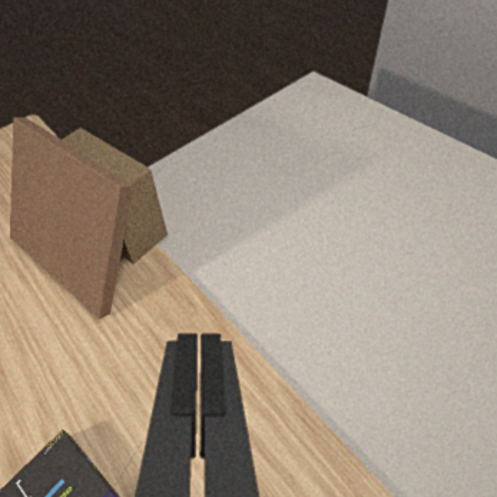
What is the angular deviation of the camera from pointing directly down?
37 deg.
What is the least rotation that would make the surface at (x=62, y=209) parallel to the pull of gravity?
29 deg.
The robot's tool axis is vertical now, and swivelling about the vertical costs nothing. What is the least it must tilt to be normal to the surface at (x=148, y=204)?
90 deg.
